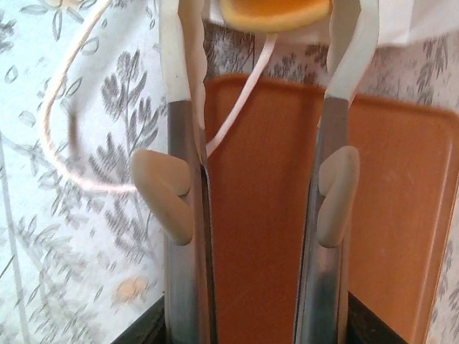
Give the straight-line distance between the fake bread at pixel (294,7) and the tool tip. In mm, please. 110 millimetres
Along the approach direction, how far is the brown tray at pixel (411,145) past the fingertips, in mm? 194 millimetres
What lateral correction lines the TCP up with the brown tray at pixel (411,145), in mm? right: 132 millimetres
